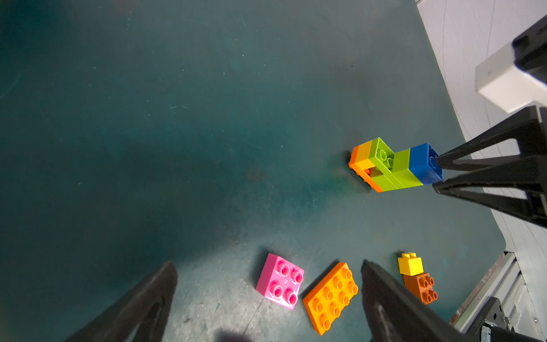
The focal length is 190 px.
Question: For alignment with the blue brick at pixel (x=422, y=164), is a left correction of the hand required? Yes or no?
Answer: no

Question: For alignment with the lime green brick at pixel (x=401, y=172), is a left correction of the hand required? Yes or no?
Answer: no

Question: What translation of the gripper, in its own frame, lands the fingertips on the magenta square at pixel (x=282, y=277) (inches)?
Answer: Move 0.4 in to the right, 2.6 in down and 1.7 in forward.

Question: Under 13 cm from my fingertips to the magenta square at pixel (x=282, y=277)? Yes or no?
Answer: yes

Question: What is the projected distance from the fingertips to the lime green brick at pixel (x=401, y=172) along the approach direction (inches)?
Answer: 5.2 in more.

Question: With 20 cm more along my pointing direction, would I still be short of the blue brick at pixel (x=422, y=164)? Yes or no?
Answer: no

